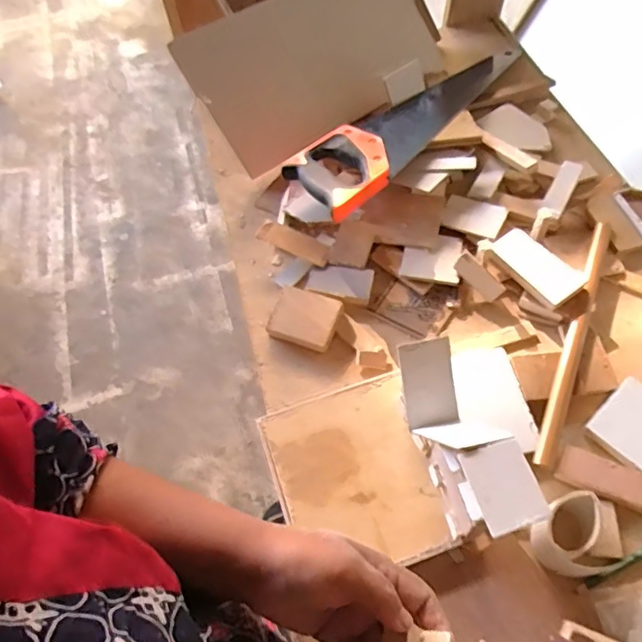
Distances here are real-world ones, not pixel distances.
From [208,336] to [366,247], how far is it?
107.5 centimetres

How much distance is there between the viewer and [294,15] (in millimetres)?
773

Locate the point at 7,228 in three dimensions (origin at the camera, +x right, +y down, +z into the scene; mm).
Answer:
(-1150, -341, 1983)

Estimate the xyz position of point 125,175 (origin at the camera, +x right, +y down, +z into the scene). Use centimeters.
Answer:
(-75.9, -56.5, 208.8)

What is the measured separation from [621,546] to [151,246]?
5.793 feet

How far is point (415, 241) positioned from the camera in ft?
2.13

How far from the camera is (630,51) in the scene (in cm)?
115.9

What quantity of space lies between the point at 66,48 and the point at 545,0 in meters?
2.13

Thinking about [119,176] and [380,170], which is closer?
[380,170]

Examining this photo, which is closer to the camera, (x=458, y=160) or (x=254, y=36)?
(x=458, y=160)

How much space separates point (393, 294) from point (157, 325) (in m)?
1.21

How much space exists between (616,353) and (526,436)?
15.6cm

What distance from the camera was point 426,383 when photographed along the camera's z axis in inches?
16.62

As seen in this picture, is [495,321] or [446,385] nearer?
[446,385]

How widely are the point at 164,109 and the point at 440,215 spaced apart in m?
1.95

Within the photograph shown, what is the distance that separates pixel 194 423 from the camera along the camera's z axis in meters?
1.50

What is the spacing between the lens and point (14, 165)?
7.143ft

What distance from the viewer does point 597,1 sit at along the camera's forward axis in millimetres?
1186

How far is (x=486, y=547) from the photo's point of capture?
46.0 centimetres

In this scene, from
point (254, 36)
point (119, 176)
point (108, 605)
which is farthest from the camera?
point (119, 176)

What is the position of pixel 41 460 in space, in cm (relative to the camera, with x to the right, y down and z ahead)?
(-18.7, 9.3, 35.7)

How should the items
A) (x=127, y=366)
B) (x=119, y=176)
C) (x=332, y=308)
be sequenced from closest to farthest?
(x=332, y=308)
(x=127, y=366)
(x=119, y=176)

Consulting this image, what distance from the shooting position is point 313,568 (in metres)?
0.33
